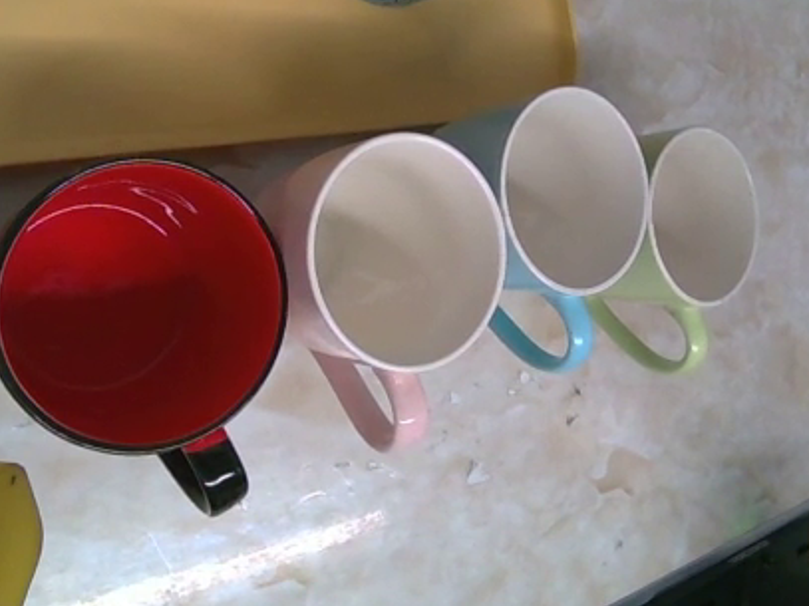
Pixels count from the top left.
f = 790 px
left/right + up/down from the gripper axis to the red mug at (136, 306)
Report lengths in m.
left 0.113; down 0.090
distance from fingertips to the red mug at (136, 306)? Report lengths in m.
0.237
